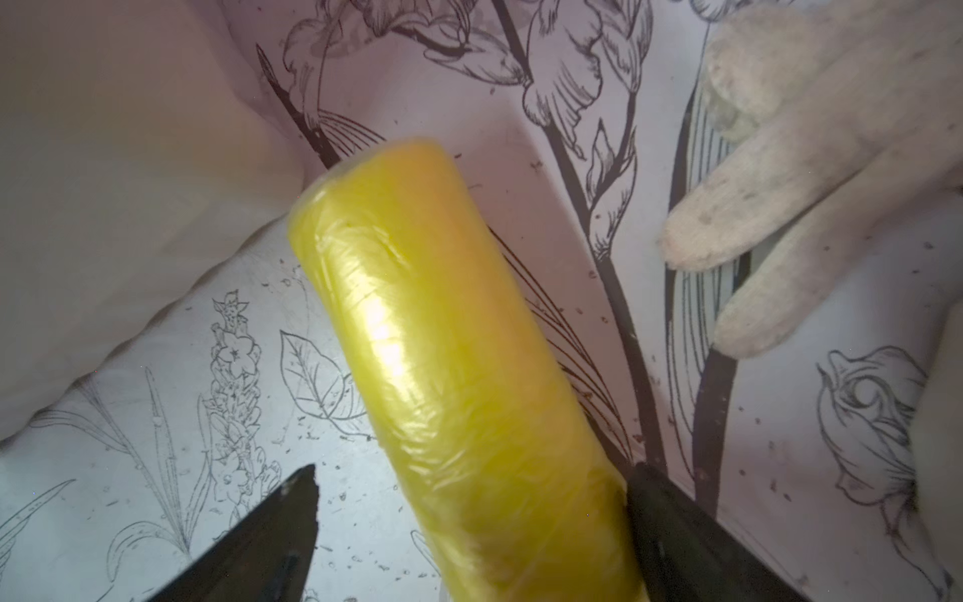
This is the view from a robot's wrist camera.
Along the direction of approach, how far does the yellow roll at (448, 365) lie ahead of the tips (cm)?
0.8 centimetres.
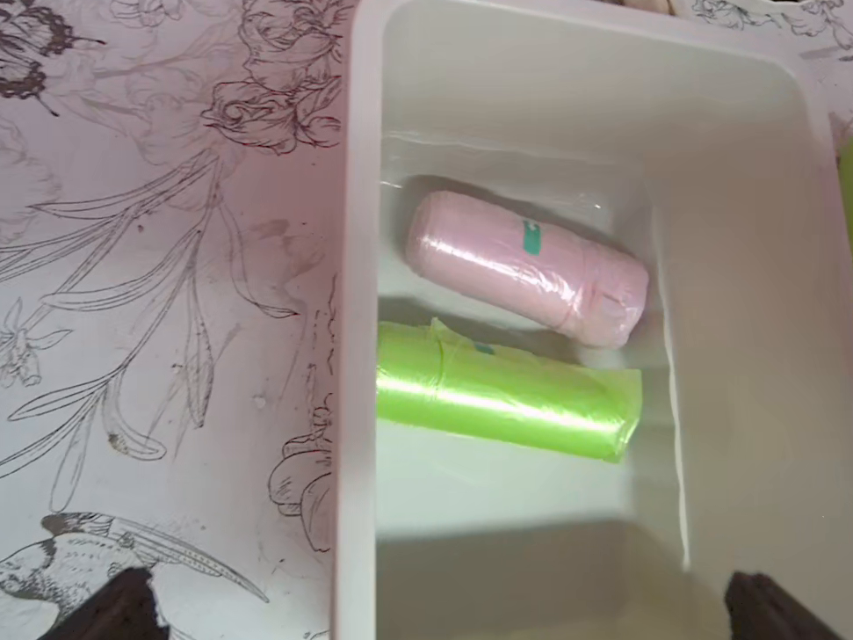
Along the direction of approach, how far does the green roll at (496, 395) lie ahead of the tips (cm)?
17.4 centimetres.
